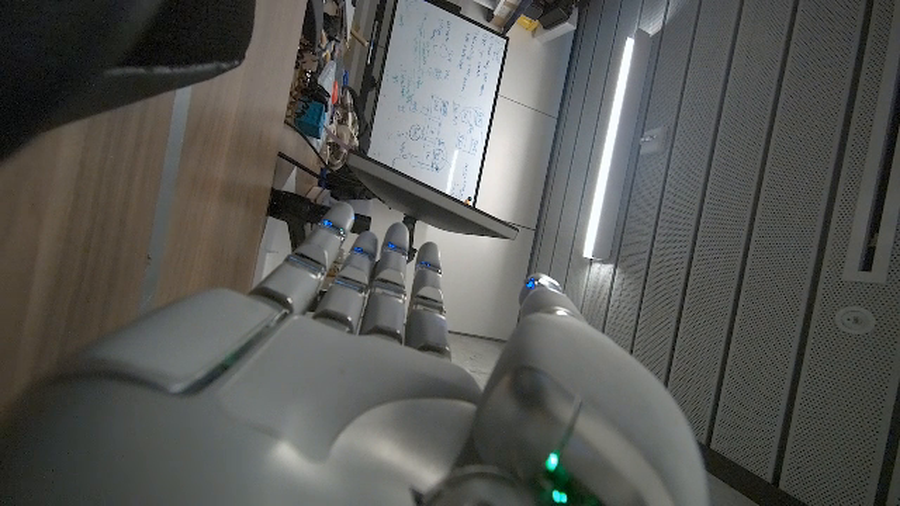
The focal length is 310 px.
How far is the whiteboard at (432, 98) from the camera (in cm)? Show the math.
Real size ≈ 75.9 cm
Edge pixels: (380, 88), (492, 111)
Apparent size = √((492 − 380)² + (111 − 88)²) = 114 px
Distance = focal length × real size ÷ apparent size = 310 × 75.9 ÷ 114 = 206.4 cm
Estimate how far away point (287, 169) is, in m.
0.680
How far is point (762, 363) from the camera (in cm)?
109.4
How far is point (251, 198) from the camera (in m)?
0.407
